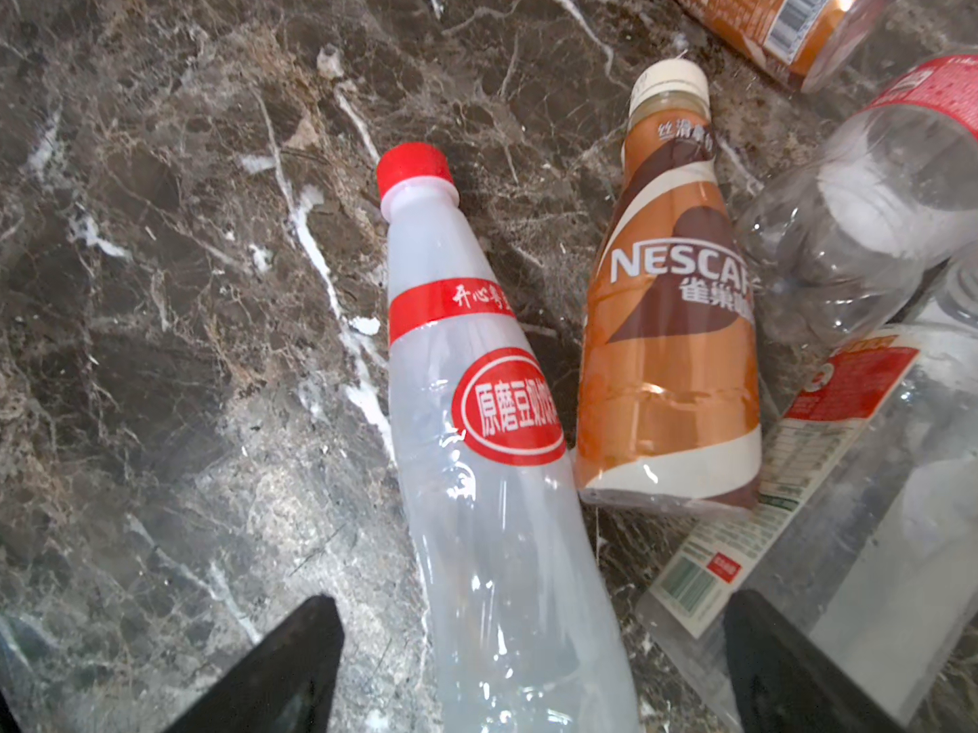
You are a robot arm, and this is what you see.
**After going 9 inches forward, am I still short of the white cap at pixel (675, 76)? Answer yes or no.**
no

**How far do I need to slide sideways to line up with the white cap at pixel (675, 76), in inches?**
2.3 right

